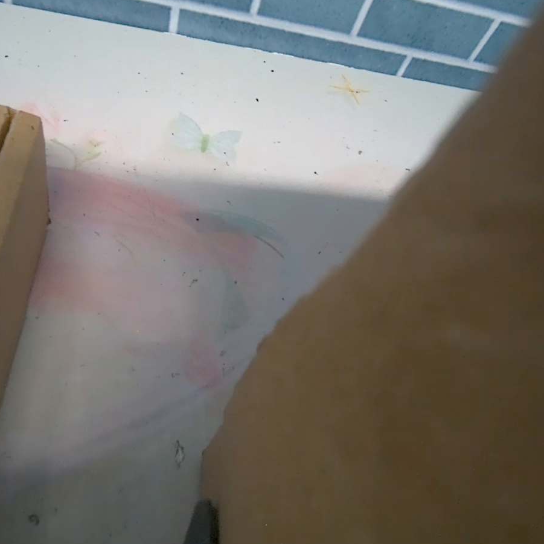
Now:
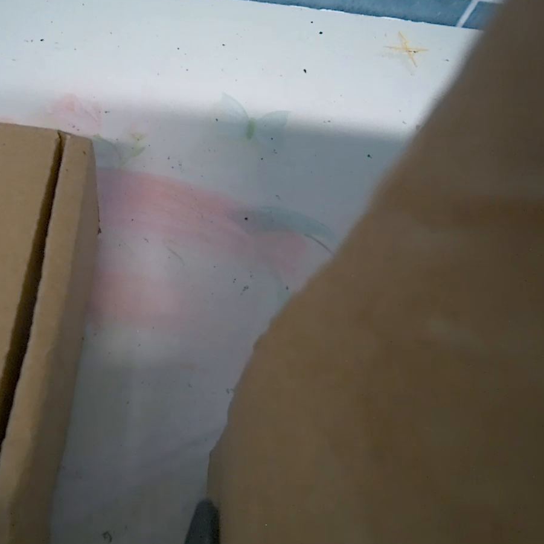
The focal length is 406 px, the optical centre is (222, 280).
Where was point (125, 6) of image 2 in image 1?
[91, 35]
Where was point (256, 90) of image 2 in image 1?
[211, 112]
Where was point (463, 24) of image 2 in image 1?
[401, 74]
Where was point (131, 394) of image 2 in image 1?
[71, 375]
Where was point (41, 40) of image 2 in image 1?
[5, 56]
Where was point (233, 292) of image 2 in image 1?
[181, 283]
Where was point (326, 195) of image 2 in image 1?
[276, 203]
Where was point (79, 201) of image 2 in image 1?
[23, 167]
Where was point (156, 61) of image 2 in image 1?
[117, 81]
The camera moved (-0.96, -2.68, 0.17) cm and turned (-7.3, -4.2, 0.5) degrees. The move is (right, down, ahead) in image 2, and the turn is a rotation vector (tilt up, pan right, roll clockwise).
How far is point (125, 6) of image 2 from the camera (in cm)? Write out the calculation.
In image 1: (91, 35)
Lens distortion: small, but non-square pixels can throw off triangulation
Depth ≈ 26.0 cm
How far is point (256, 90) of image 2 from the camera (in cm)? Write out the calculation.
In image 1: (211, 112)
Lens distortion: small, but non-square pixels can throw off triangulation
Depth ≈ 24.4 cm
